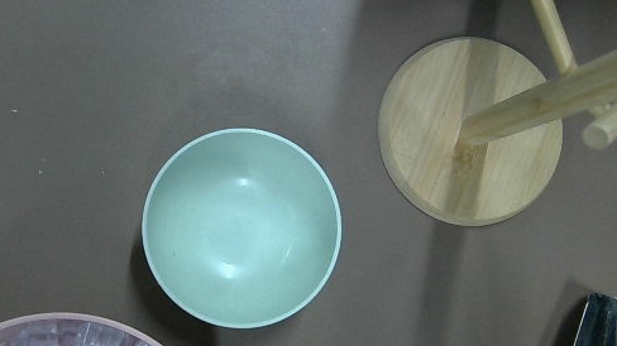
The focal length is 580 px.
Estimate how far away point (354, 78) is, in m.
0.464
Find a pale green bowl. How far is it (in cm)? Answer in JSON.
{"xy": [240, 227], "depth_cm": 43.9}
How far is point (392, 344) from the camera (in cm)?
45.2
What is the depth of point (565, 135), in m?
0.477
